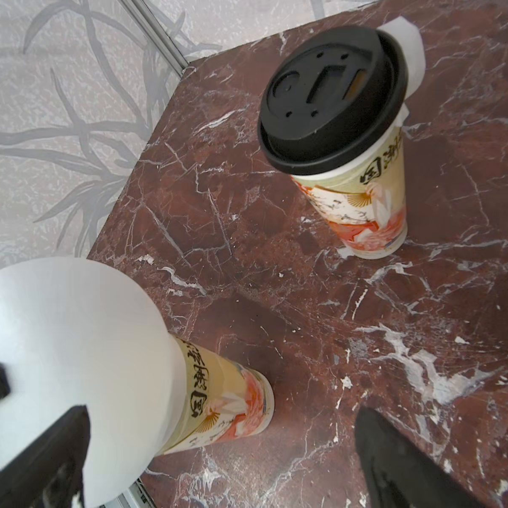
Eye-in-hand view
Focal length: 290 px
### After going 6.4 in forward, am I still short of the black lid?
no

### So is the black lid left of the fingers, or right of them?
The black lid? right.

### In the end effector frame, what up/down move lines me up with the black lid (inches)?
Looks like 3.7 in up.

